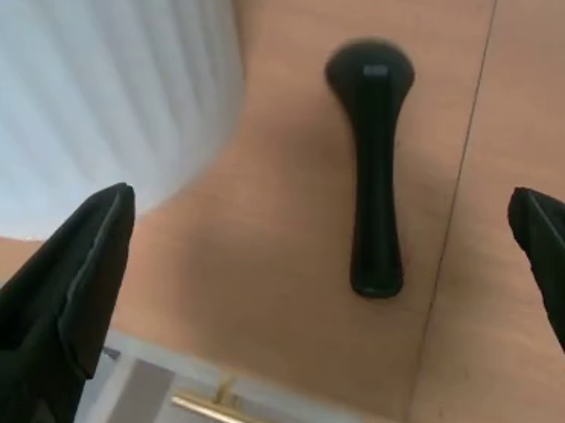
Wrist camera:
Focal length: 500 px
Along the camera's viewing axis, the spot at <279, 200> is 23 cm out.
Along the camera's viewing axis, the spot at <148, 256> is 21 cm out.
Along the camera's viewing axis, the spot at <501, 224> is 21 cm out.
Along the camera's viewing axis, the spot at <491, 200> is 22 cm out.
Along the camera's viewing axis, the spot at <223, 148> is 24 cm out.
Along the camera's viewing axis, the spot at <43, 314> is 8 cm out.
